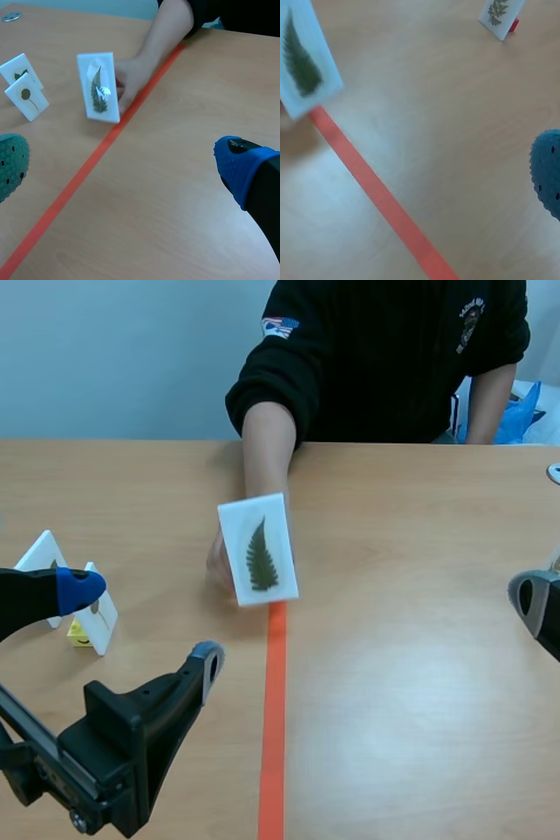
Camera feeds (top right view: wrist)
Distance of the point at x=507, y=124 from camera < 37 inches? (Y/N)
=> Y.
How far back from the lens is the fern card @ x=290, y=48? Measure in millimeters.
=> Estimated at 264 millimeters.
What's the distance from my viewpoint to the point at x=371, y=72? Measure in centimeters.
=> Close to 40.0 centimeters.
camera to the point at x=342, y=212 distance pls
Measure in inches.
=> Maybe 11.7 inches.
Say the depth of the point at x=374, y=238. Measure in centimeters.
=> About 29.1 centimeters from the camera.
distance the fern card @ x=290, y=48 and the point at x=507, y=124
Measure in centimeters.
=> Around 24.7 centimeters, point to point.
